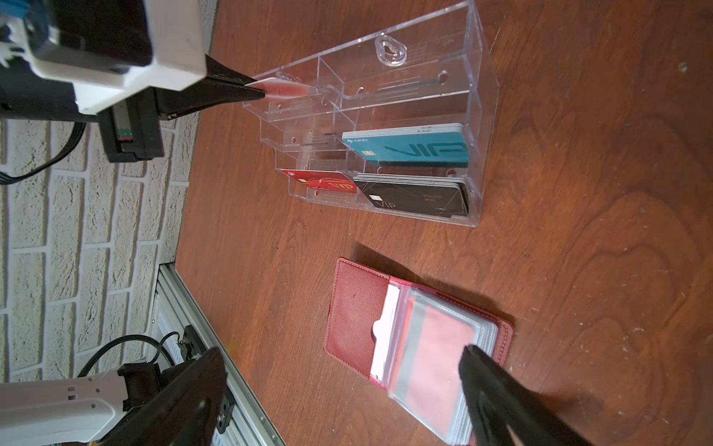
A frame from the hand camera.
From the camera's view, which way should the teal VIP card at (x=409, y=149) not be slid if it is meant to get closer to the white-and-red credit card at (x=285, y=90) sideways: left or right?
right
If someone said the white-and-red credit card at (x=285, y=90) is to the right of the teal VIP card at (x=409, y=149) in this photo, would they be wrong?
yes
